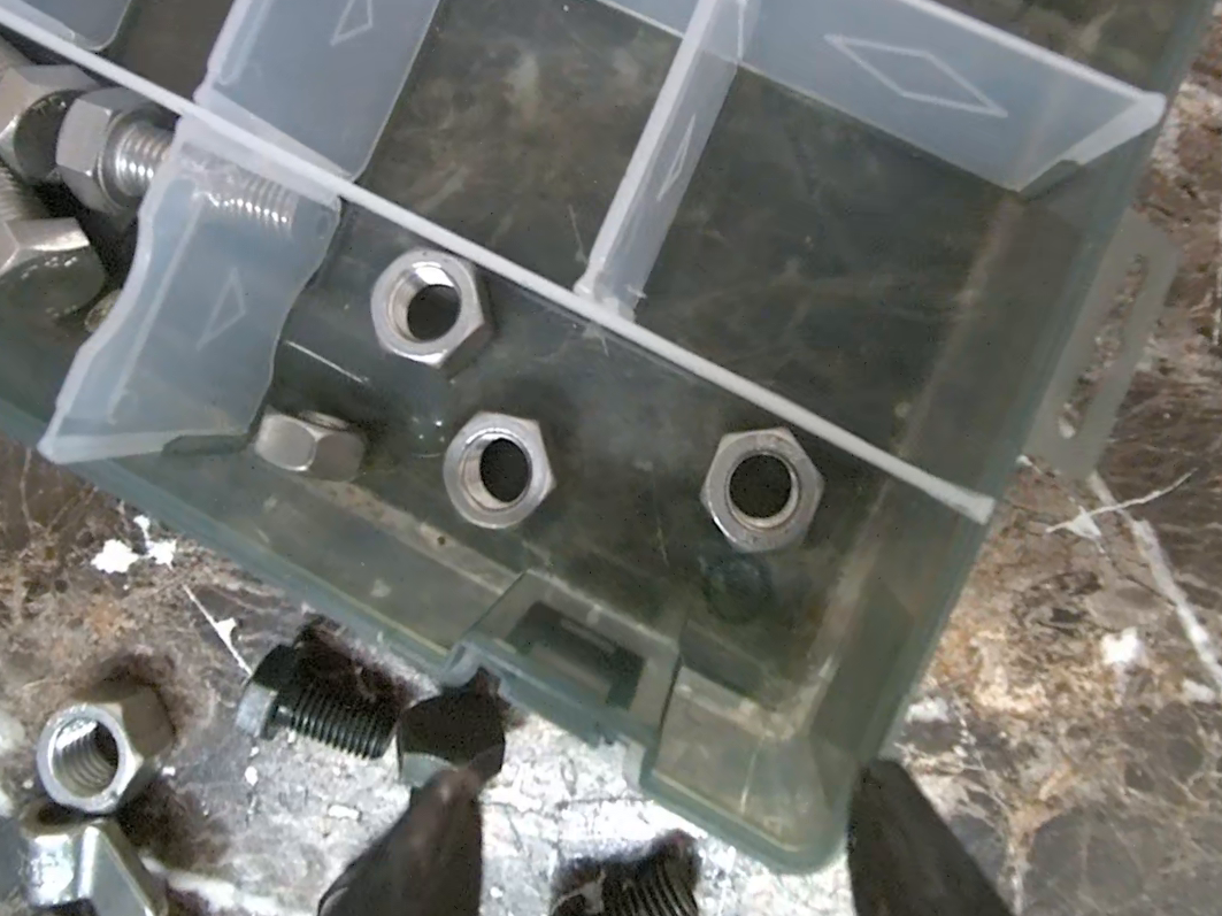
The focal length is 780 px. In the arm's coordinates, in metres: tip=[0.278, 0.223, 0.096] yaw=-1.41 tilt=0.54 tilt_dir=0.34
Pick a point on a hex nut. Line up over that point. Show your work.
Hex nut: at (765, 524)
Where the gripper would land: (700, 625)
Error right in the image: about 0.015 m
Error up in the image: about 0.023 m
Image right, in the arm's axes = (cos(yaw), sin(yaw)) = (cos(-1.41), sin(-1.41)) = (0.160, -0.987)
Image up, in the arm's axes = (-sin(yaw), cos(yaw)) = (0.987, 0.160)
Move = error right * image right + error up * image up = 0.015 * (0.160, -0.987) + 0.023 * (0.987, 0.160) = (0.025, -0.011) m
New position = tip + move = (0.278, 0.223) + (0.025, -0.011) = (0.303, 0.212) m
Length of the move = sqrt(0.025^2 + (-0.011)^2) = 0.027 m
Lined up before the move (within 0.02 m)? 0.027 >= 0.02, so no
